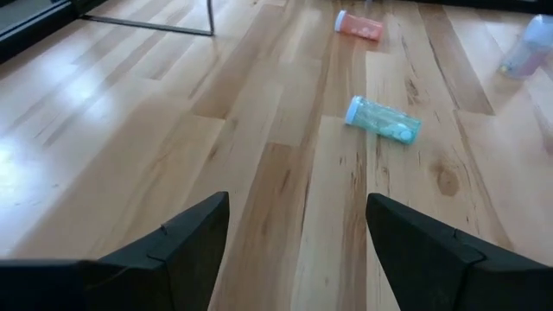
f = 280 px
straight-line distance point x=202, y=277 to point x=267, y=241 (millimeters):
114
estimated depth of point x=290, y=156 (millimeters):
238
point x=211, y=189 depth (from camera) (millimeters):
213
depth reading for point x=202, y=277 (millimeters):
77
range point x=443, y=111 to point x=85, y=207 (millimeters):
331
